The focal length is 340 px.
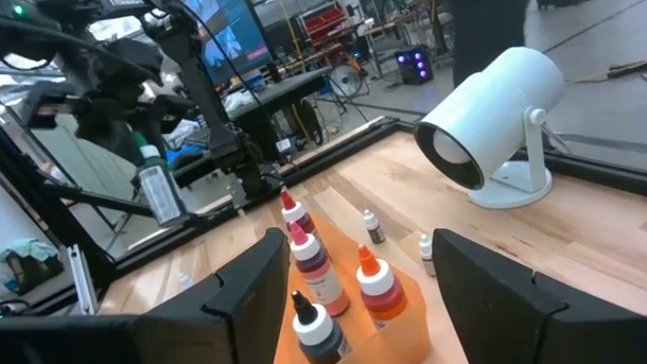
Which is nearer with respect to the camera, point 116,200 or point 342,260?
point 342,260

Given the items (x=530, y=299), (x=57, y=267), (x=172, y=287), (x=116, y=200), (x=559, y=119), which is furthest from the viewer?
(x=57, y=267)

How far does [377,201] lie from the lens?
57.7 cm

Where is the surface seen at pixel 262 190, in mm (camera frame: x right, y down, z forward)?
(-138, 19, 782)

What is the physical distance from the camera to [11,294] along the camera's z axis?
3255mm

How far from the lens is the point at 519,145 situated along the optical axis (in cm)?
39.4

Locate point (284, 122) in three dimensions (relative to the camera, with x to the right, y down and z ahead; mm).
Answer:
(-232, -357, 2074)

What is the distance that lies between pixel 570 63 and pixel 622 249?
335.7 centimetres

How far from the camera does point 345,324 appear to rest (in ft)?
1.214

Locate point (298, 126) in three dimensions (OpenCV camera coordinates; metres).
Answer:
(-0.151, -0.334, 2.090)

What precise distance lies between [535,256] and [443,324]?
0.395 ft

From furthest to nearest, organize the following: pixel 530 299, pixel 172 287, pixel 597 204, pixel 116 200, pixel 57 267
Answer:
pixel 57 267, pixel 116 200, pixel 172 287, pixel 597 204, pixel 530 299

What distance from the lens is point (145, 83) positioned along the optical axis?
0.450 metres

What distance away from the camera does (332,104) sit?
4440 millimetres

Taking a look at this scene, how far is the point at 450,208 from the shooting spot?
0.476 metres

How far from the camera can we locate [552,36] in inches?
138.21

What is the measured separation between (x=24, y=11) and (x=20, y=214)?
161.94 inches

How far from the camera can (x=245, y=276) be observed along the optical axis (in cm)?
7.3

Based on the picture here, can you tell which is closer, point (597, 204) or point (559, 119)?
point (597, 204)

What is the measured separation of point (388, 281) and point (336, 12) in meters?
4.341

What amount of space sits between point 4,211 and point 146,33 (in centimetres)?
388.5

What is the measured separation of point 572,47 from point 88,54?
402.2cm
